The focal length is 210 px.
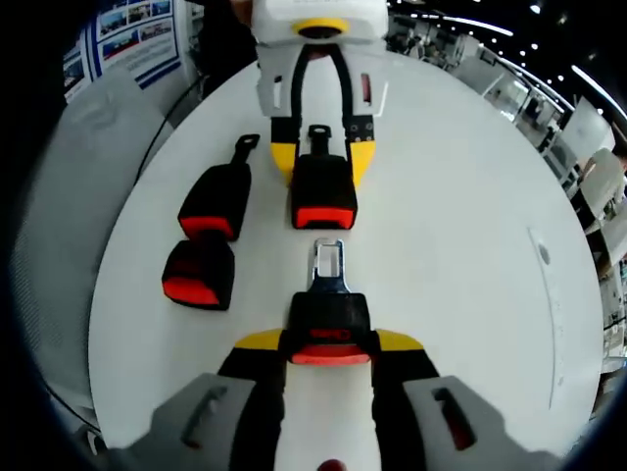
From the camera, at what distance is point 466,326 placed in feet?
0.444

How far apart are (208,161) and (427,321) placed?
27.8 cm

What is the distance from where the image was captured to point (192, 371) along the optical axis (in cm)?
10.8

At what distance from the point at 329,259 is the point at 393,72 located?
71.9 centimetres

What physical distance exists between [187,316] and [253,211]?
10.6 centimetres

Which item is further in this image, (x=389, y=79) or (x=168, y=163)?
(x=389, y=79)

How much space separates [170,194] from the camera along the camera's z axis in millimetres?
183

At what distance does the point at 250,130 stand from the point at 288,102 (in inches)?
5.51

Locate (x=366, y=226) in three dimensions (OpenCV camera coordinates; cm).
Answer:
(4.0, -1.3, 17.7)

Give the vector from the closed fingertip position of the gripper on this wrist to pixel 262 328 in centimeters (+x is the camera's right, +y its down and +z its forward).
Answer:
(-4.4, -0.1, 0.6)

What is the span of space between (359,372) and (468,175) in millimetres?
289

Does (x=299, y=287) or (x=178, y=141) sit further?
(x=178, y=141)

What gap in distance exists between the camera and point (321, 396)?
110 millimetres

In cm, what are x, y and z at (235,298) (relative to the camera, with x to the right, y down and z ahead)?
(-6.2, 4.2, 13.9)

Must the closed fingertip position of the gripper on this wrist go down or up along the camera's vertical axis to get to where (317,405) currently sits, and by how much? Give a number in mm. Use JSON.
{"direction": "down", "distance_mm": 48}

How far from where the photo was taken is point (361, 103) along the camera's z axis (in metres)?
0.127

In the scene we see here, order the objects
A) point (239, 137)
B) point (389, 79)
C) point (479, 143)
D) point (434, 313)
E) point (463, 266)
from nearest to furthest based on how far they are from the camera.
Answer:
point (434, 313) → point (463, 266) → point (239, 137) → point (479, 143) → point (389, 79)

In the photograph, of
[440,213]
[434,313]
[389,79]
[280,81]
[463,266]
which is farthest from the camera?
[389,79]

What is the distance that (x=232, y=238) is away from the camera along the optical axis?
15.0 cm

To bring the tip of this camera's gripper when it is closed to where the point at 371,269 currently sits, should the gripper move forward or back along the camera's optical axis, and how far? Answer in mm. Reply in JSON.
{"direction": "forward", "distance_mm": 32}

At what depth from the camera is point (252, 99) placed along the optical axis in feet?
0.977

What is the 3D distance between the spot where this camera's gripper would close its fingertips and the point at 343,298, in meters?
0.028

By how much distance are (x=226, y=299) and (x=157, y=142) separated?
0.298m

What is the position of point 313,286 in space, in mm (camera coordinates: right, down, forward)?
(-4, 31, 141)

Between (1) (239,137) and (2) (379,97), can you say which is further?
(1) (239,137)

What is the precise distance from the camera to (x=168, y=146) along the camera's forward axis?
0.748 ft

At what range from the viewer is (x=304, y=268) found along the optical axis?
0.155 meters
